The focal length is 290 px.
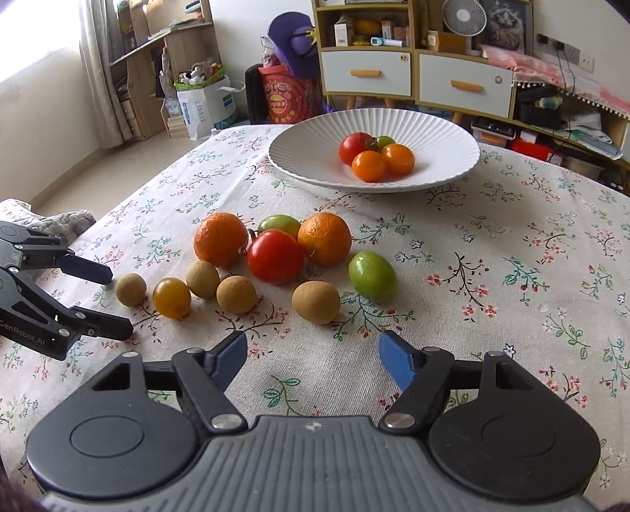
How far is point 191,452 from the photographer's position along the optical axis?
0.04 metres

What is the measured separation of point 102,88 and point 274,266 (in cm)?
223.8

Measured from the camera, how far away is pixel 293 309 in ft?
0.60

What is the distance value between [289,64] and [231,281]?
1.23m

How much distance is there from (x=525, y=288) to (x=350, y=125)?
265mm

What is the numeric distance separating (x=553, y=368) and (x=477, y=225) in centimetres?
13.6

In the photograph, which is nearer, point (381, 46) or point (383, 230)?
point (383, 230)

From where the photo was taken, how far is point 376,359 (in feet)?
0.50

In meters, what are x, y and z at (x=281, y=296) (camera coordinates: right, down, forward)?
(-0.021, 0.019, 0.192)

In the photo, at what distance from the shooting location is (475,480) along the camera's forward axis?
33 mm

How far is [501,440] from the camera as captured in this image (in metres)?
0.04

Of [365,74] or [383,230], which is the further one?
[365,74]

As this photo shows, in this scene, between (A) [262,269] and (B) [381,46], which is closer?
(A) [262,269]

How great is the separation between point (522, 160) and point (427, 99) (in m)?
0.80

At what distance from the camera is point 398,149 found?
0.25 meters

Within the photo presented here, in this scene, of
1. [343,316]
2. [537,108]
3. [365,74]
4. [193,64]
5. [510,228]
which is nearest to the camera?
[343,316]

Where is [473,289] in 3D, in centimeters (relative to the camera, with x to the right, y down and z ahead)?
(10.8, 1.5, 17.5)

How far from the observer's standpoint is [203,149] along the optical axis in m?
0.42

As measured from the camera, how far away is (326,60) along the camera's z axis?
947mm

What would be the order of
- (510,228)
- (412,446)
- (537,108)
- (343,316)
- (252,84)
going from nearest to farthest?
(412,446), (343,316), (510,228), (537,108), (252,84)

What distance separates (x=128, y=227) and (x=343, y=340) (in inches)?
10.86

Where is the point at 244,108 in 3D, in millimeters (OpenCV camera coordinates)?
(-385, -903, 1460)

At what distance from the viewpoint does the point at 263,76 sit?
1135 millimetres
